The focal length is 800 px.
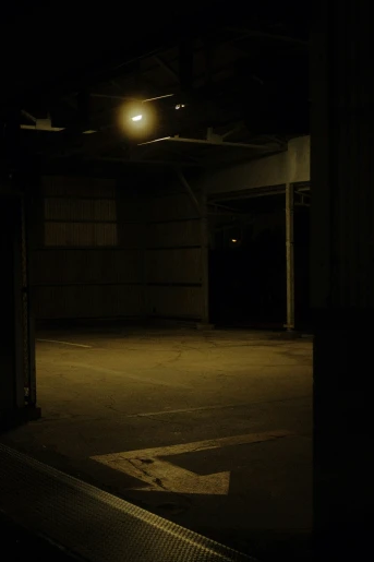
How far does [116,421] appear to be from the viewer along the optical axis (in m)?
9.18

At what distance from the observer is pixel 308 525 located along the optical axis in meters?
5.48

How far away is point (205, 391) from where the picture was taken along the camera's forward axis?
11313mm

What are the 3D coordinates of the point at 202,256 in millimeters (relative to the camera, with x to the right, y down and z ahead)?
(402, -630, 21222)

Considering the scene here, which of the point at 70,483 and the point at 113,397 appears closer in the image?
the point at 70,483

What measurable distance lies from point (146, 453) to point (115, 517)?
192cm

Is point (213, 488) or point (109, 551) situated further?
point (213, 488)

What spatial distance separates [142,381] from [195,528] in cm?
680

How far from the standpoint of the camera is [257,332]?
796 inches

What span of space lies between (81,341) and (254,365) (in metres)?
6.14

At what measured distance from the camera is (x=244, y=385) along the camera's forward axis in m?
11.8

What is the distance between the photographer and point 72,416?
31.2 feet

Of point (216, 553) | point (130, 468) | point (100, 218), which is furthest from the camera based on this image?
point (100, 218)

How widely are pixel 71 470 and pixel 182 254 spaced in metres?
15.6

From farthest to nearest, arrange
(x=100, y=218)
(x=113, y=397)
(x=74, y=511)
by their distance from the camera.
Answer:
(x=100, y=218)
(x=113, y=397)
(x=74, y=511)

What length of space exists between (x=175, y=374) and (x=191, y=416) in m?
3.48

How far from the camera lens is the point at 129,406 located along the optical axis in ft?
33.2

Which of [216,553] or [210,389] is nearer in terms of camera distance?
[216,553]

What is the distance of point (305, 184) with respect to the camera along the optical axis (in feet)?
60.0

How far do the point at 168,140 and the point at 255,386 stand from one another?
682cm

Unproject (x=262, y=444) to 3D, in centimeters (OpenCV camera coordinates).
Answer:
(75, 163, 794)

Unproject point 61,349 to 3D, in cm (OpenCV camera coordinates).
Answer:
(-267, 146, 1701)

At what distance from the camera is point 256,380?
12.3 meters
